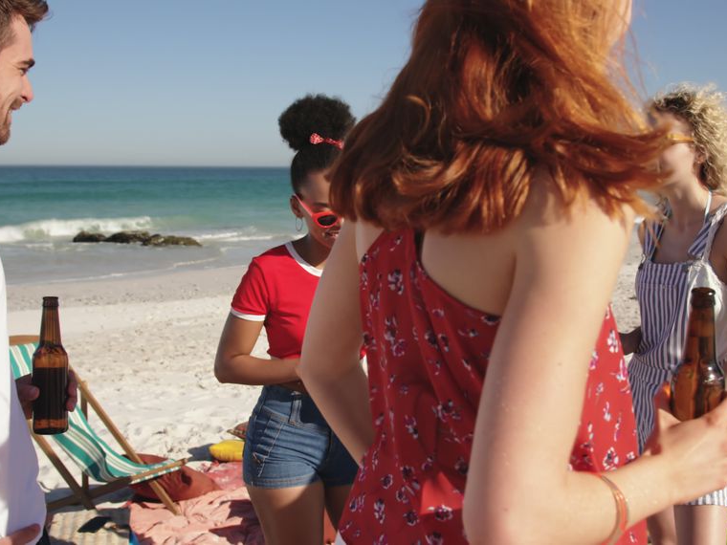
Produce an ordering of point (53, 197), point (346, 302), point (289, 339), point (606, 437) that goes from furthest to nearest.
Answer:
point (53, 197) > point (289, 339) > point (346, 302) > point (606, 437)

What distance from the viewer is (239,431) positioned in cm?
590

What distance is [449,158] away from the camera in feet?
3.67

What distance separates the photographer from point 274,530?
2.81 m

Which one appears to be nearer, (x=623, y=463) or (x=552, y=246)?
(x=552, y=246)

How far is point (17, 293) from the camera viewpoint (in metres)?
15.2

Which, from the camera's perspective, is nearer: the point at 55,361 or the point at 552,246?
the point at 552,246

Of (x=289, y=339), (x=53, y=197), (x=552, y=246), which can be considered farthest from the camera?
(x=53, y=197)

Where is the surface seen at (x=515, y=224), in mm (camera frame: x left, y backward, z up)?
(-203, -1038, 65)

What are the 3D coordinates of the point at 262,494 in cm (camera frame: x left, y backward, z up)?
(36, -281, -80)

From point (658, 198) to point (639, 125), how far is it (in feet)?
8.70

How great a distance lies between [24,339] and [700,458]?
4.95 m

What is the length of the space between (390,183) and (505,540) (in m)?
0.53

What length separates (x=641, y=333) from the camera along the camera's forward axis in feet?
10.9

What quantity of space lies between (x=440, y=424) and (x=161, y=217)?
3881cm

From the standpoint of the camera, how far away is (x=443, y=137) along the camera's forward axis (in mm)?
1137

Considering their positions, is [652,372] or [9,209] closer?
[652,372]

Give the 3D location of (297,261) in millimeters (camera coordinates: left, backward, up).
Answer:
(259, -3055, 43)

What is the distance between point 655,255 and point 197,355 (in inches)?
282

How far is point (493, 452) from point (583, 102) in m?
0.50

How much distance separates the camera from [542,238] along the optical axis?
3.32 feet

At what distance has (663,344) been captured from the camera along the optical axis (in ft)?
10.4

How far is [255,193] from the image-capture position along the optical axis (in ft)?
202
